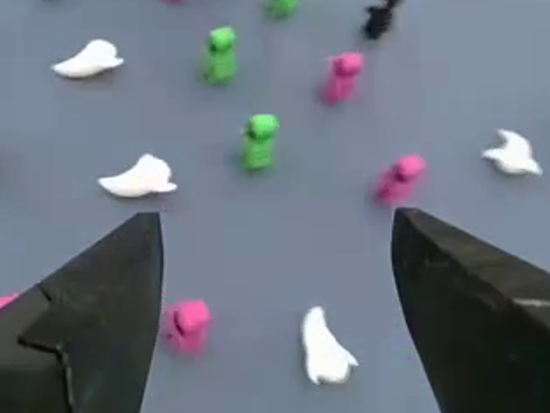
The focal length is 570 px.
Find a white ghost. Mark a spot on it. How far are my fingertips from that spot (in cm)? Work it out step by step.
Where the fingertips would meet: at (275, 246), depth ≈ 10.9 cm
White ghost: at (331, 361), depth ≈ 23.0 cm
Ahead = object depth − fingertip depth = 23.0 − 10.9 = 12.1 cm
Right of the fingertips ≈ 3.4 cm
Down from the fingertips ≈ 6.7 cm
Distance = √(ahead² + right² + down²) = √(12.1² + 3.4² + 6.7²) = 14.2 cm
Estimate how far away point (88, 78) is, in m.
0.292
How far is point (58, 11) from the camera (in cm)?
31.2
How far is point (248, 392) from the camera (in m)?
0.226
